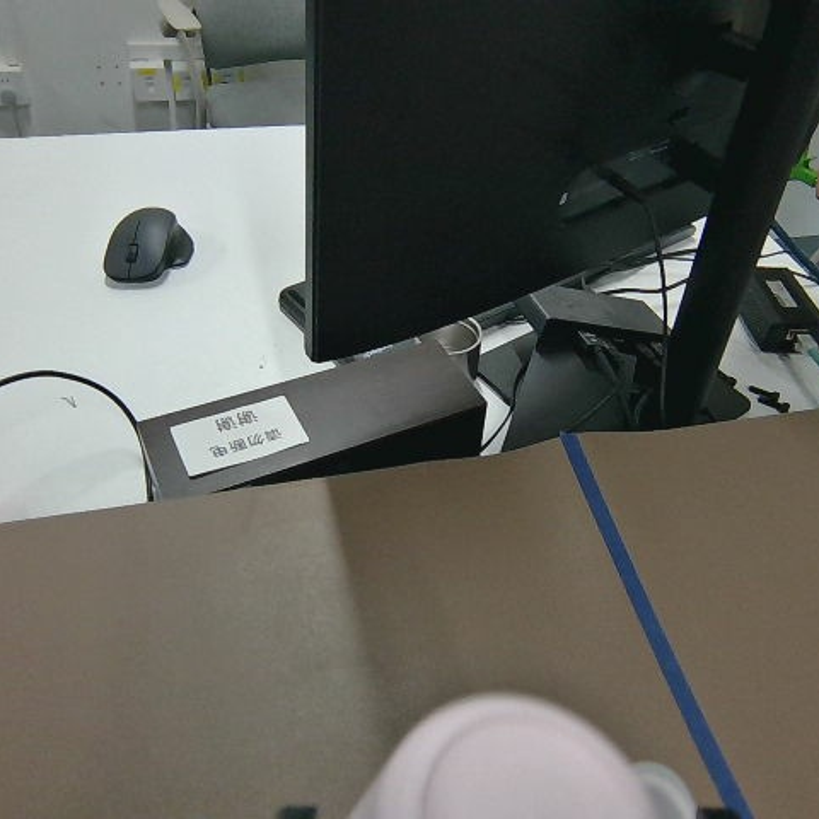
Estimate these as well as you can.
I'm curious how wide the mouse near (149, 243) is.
roughly 78 mm
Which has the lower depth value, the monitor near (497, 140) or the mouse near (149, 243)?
the monitor
